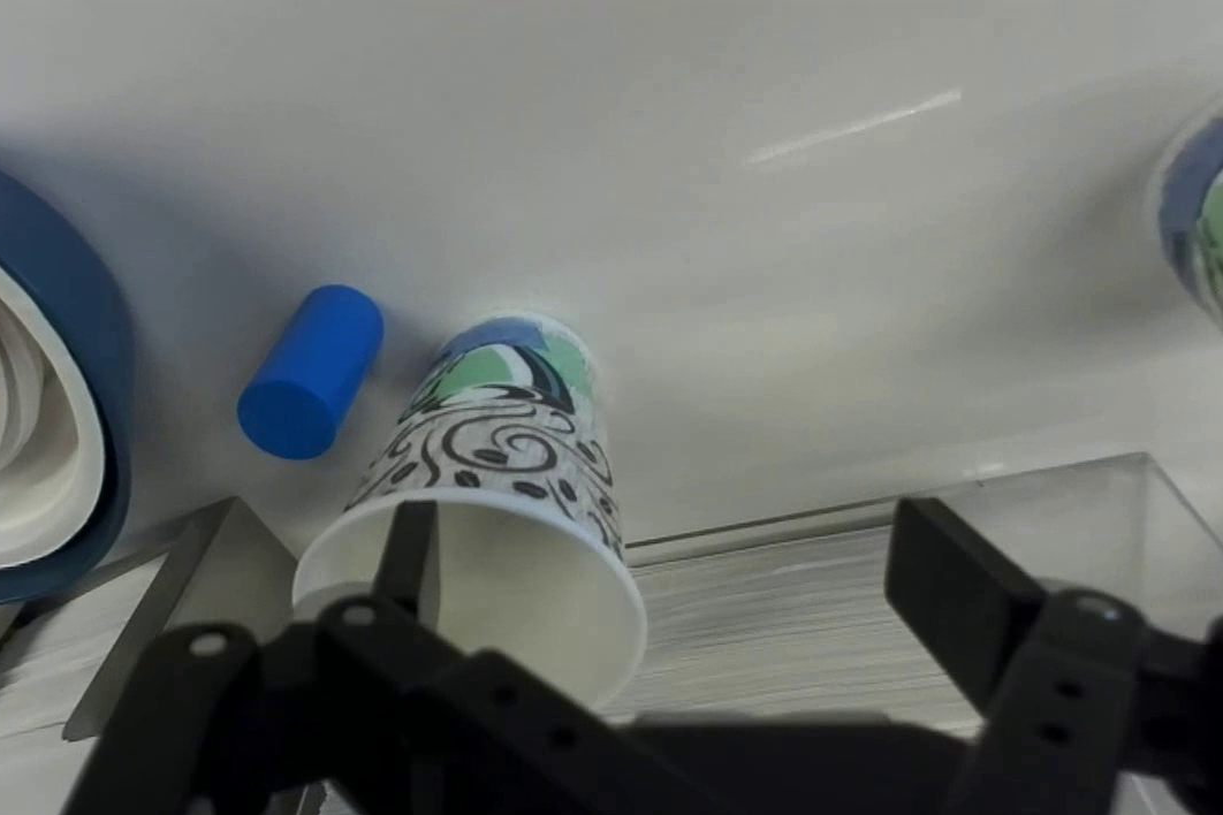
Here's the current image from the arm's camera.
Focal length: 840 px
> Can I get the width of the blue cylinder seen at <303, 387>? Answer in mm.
roughly 28 mm
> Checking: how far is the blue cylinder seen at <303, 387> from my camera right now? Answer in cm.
roughly 23.5 cm
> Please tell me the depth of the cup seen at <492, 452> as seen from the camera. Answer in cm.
roughly 20.2 cm
